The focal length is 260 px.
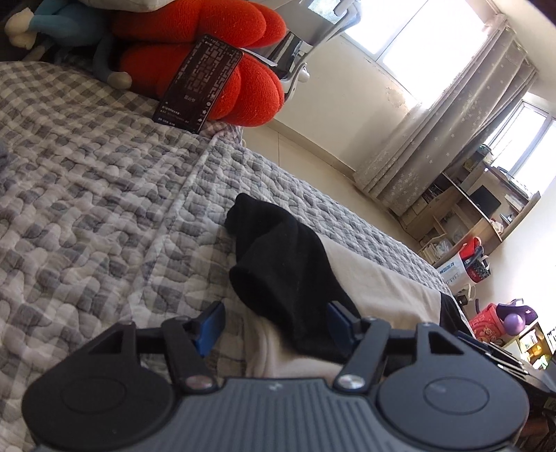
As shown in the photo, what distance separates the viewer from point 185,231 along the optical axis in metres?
0.203

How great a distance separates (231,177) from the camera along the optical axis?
0.304 metres

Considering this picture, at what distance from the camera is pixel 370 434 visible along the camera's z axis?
0.042m

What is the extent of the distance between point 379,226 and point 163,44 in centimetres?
197.8

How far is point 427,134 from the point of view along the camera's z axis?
1.839 m

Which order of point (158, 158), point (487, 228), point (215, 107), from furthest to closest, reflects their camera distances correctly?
point (487, 228)
point (215, 107)
point (158, 158)

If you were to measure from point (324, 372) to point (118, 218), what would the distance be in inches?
7.57

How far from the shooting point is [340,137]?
7.197ft

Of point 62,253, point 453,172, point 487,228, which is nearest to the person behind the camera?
point 62,253

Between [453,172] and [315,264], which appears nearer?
[315,264]

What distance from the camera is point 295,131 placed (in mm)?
2161

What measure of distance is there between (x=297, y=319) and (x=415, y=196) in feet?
8.434

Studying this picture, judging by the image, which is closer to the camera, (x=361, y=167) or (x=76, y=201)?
(x=76, y=201)

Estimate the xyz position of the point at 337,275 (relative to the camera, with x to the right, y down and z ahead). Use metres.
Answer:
(0.057, 0.027, 0.228)

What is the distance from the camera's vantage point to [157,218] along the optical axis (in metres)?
0.204

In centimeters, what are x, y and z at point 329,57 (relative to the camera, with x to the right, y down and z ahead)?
(47.0, -158.1, 173.6)

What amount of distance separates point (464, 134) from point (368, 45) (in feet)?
4.007

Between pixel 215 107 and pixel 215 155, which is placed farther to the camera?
pixel 215 107

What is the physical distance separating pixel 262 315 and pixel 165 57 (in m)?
0.424

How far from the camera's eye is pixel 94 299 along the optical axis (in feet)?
0.425

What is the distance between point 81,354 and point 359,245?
379 millimetres

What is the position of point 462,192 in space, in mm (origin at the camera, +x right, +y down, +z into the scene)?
(1735, -486, 1905)

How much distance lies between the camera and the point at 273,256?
169mm
